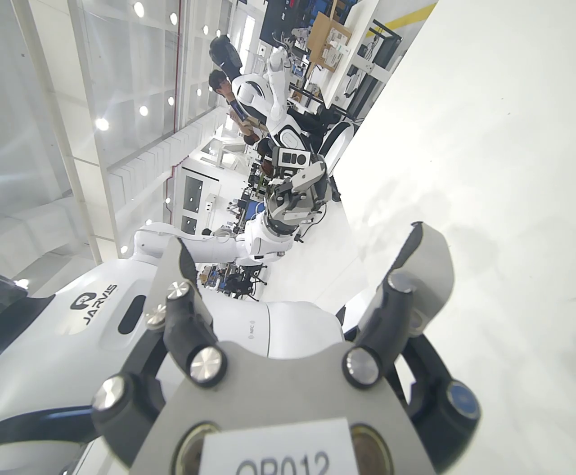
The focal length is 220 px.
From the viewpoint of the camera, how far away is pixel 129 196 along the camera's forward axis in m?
4.04

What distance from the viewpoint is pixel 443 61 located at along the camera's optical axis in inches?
13.96

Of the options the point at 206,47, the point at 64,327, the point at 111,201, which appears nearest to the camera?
the point at 64,327

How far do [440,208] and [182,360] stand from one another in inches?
12.45

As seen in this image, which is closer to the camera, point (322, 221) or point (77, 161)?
point (322, 221)

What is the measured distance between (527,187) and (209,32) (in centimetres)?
658.1

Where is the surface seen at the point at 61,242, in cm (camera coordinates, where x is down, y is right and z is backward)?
(30.6, -406.1, -349.1)

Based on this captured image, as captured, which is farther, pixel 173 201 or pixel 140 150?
pixel 173 201

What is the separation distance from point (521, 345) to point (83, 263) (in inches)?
231.83

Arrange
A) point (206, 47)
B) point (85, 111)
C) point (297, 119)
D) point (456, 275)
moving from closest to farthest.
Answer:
point (456, 275)
point (297, 119)
point (85, 111)
point (206, 47)

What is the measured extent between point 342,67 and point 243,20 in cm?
507.5

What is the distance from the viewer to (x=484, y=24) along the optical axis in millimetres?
295

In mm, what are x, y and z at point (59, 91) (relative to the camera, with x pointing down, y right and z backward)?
(-1623, -2838, -2411)

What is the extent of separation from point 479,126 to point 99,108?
4.76 metres

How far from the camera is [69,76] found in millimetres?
2352

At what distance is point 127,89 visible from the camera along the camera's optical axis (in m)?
3.53

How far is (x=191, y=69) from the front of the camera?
4.72 metres

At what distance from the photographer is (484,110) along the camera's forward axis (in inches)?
10.09

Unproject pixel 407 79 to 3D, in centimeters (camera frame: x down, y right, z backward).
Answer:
(-31.6, 25.0, -44.2)

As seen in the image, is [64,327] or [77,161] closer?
[64,327]

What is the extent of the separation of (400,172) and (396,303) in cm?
36.1

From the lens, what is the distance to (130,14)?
313.9 centimetres

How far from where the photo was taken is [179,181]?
17.800ft
